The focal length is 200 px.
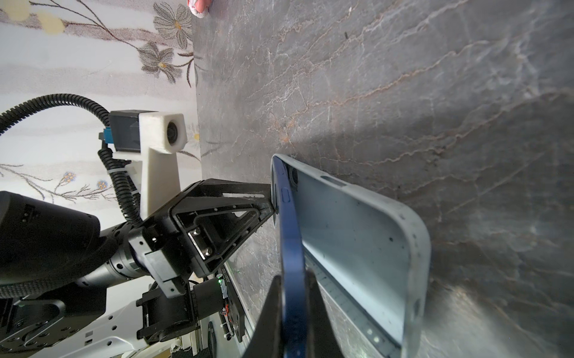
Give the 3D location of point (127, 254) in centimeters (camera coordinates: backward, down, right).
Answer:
(-18.6, 7.1, -15.4)

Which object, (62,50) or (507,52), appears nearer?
(507,52)

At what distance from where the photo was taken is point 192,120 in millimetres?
630

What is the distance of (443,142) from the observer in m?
0.09

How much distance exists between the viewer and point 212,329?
0.71 metres

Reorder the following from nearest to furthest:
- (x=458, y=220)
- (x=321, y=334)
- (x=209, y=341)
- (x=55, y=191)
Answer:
1. (x=321, y=334)
2. (x=458, y=220)
3. (x=55, y=191)
4. (x=209, y=341)

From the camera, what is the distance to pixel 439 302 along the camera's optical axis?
0.09 meters

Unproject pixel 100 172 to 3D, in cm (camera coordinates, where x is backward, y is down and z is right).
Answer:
(-53.8, 0.3, -51.9)

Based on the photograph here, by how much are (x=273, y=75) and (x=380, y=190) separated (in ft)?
0.49

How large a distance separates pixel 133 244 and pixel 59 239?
0.194 feet

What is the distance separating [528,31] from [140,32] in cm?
72.1

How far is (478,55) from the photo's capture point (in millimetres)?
74

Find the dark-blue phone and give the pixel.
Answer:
(290, 235)

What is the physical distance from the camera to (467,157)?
3.16 inches

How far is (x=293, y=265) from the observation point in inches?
2.78

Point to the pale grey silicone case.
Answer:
(357, 235)

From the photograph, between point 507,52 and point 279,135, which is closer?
point 507,52

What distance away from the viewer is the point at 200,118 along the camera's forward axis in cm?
54.6

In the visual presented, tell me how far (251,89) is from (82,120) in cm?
53.5
